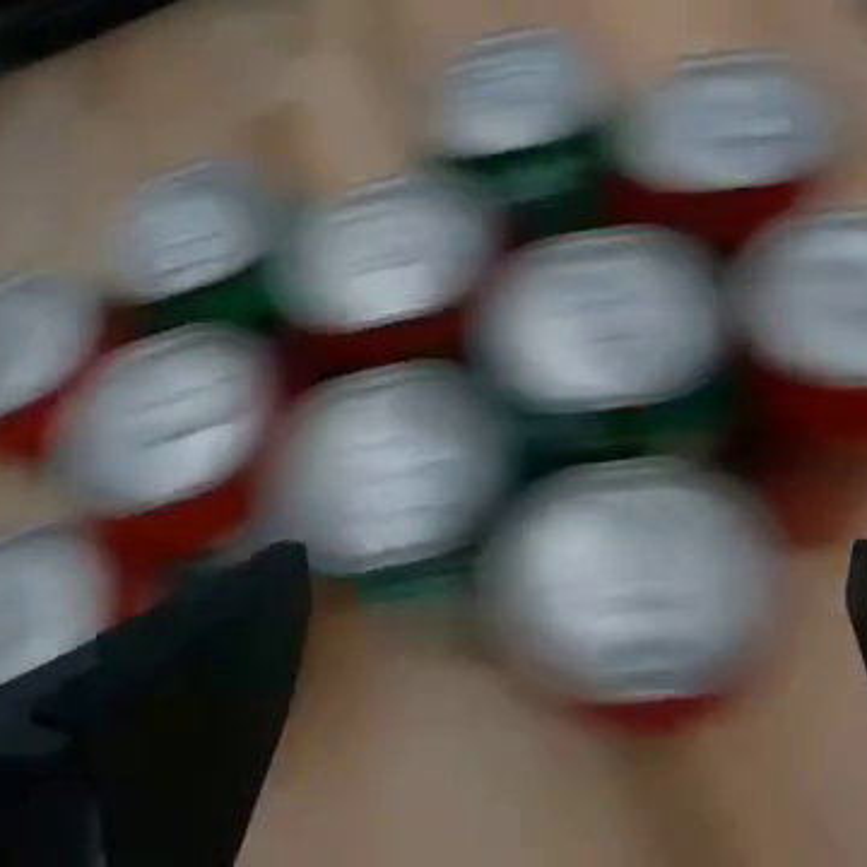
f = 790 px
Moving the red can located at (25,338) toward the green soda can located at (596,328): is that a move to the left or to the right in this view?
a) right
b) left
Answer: a
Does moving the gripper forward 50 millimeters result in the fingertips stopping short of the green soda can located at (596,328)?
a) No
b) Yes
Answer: b
